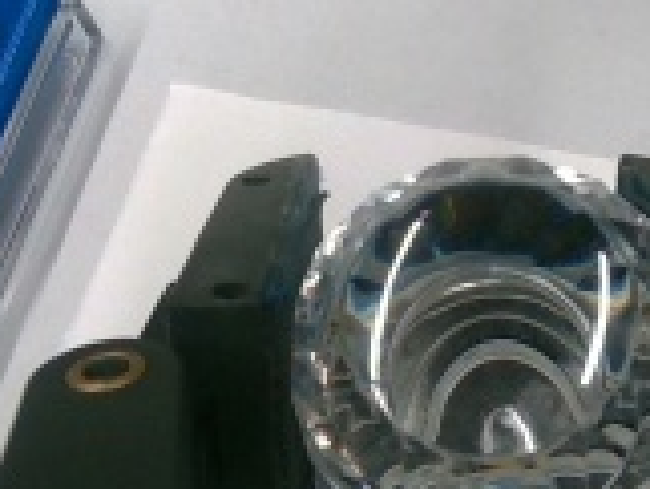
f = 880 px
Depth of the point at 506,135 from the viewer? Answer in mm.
It's 148 mm away.

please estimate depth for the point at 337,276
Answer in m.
The camera is 0.10 m from the point at 337,276.

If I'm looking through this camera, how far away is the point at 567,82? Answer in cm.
That's 15 cm.

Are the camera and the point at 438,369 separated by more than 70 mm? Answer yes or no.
Yes

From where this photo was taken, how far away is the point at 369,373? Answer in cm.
It's roughly 9 cm from the lens.

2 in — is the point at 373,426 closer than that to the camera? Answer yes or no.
No

